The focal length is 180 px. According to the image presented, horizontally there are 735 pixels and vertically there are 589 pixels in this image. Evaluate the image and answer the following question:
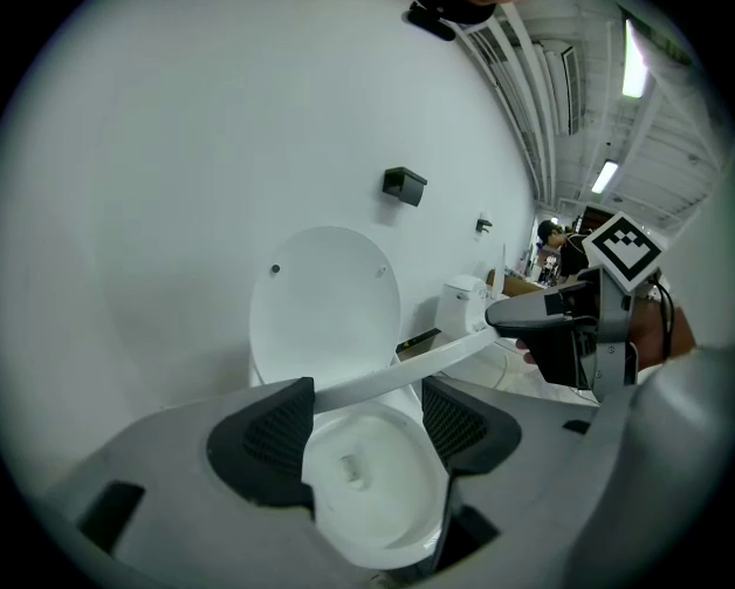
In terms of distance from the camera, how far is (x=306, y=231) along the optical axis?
0.33m

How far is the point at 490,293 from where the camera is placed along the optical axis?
1.54m

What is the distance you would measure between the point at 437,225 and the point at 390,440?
3.603ft

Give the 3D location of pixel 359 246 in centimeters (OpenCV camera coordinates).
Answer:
(-1.7, -11.0, 39.7)

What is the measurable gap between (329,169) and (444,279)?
1.10 metres

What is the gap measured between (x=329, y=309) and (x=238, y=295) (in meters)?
0.38

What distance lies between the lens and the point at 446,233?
1.11 meters

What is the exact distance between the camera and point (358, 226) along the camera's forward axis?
2.307ft

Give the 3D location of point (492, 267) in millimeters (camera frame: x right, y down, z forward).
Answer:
(1666, -357, 2069)

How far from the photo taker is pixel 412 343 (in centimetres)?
136.4

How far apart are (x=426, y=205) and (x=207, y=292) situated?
1067mm

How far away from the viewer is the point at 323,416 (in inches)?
13.68

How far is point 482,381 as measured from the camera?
928 mm

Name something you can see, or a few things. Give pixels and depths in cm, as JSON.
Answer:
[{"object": "seat", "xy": [379, 378], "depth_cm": 8.9}]

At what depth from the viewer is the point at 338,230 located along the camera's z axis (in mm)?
365

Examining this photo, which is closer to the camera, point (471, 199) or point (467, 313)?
point (467, 313)

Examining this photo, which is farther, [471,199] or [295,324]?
[471,199]
